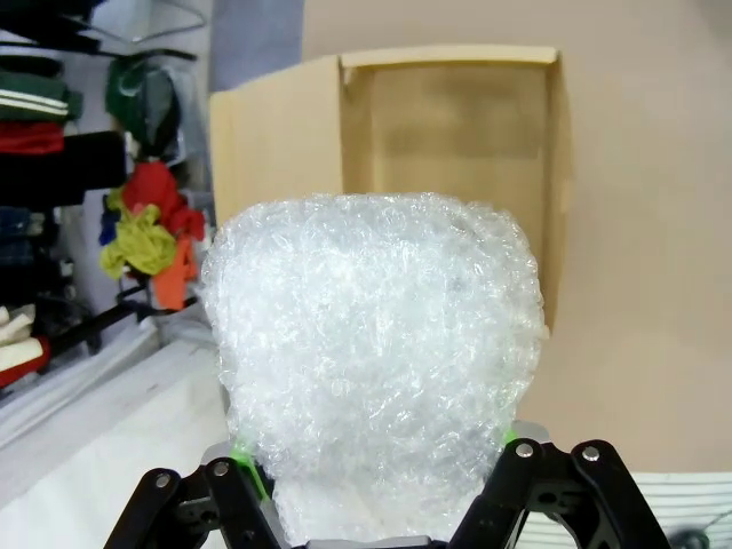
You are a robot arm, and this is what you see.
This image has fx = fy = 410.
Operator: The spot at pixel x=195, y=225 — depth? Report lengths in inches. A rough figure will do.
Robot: 55
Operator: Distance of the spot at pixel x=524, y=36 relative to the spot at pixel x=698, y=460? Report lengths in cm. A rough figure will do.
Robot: 57
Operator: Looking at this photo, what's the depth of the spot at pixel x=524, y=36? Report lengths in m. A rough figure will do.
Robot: 0.34
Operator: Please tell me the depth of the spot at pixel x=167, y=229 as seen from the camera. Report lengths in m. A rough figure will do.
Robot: 1.39
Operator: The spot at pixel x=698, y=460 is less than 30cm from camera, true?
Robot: nope
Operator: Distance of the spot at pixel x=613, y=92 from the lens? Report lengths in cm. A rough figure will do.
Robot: 33
